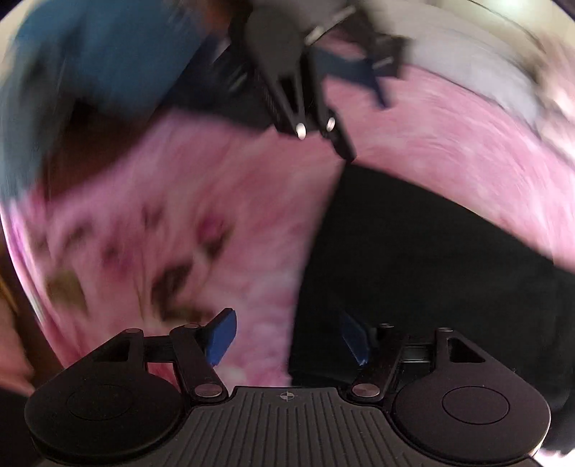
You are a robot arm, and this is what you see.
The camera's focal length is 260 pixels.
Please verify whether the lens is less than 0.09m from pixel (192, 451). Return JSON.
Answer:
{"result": true}
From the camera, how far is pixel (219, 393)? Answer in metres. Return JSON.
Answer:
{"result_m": 0.056}
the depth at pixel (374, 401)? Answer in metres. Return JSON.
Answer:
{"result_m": 0.053}
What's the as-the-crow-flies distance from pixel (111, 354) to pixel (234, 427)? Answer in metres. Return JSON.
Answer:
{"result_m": 0.050}
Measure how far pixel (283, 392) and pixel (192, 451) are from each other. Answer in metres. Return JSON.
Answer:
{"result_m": 0.026}
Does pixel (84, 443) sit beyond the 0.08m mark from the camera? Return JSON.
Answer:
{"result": false}
